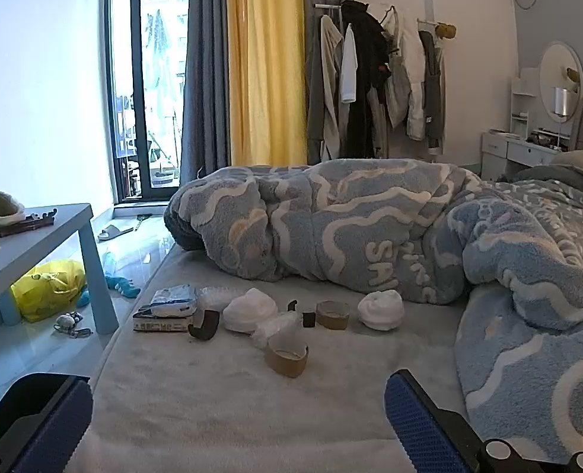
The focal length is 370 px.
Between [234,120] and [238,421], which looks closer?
[238,421]

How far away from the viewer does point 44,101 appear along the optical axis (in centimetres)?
144.2

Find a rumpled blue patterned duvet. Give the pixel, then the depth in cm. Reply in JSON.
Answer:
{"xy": [505, 250], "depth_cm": 37.6}

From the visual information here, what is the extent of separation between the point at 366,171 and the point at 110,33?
2.429m

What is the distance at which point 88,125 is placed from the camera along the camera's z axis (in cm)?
198.6

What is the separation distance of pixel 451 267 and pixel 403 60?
1.783m

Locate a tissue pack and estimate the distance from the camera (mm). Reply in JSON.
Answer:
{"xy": [172, 298], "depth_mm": 447}

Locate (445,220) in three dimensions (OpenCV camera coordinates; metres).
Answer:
(0.248, -0.030, 0.551)

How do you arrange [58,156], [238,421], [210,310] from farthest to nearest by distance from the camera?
1. [58,156]
2. [210,310]
3. [238,421]

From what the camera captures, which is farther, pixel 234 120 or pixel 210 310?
pixel 234 120

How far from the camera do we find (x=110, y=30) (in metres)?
2.080

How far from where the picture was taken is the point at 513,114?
222.3cm

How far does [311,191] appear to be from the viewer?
24.36 inches

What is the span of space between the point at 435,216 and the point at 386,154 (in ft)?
5.614

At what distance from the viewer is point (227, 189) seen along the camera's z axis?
568mm

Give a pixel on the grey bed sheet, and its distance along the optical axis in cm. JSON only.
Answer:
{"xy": [239, 463], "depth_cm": 24.8}

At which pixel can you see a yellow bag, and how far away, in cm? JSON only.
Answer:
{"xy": [48, 289], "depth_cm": 117.1}

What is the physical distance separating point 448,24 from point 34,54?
2522mm

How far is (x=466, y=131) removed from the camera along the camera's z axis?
233.6cm

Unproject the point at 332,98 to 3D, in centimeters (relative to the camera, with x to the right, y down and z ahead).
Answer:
(24.0, -75.7, 189.6)

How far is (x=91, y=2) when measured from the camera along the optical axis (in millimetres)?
1809
